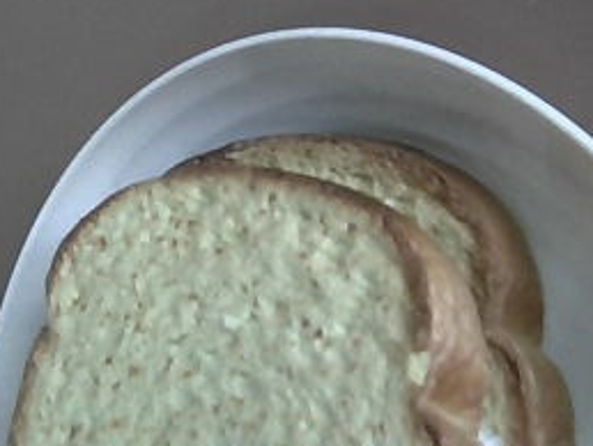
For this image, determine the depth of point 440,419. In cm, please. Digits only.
17.8
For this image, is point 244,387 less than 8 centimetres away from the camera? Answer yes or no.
No.
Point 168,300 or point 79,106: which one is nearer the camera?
point 168,300
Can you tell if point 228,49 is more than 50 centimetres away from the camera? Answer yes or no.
No.
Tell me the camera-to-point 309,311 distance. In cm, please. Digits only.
19.1
